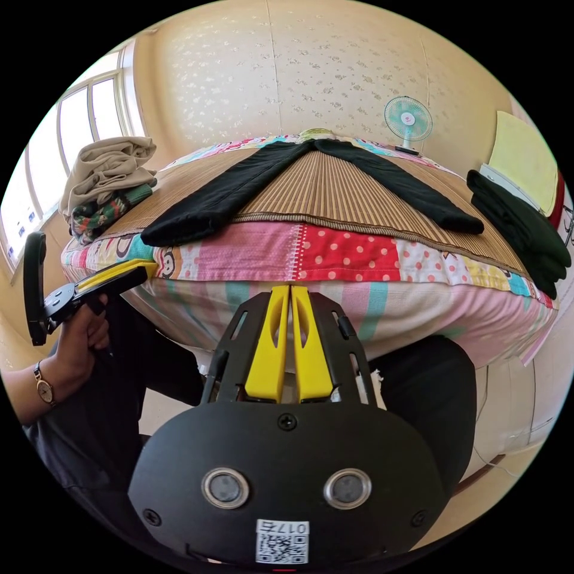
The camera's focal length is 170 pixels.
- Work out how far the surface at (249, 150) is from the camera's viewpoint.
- Approx. 63.4 centimetres.
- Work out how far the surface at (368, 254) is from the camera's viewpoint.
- Approx. 15.8 centimetres.
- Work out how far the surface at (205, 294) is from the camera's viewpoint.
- Approx. 19.0 centimetres.
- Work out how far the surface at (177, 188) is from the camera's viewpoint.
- Approx. 34.9 centimetres.
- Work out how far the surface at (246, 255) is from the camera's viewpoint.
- Approx. 17.2 centimetres.
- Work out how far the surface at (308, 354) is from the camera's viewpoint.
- Approx. 7.3 centimetres.
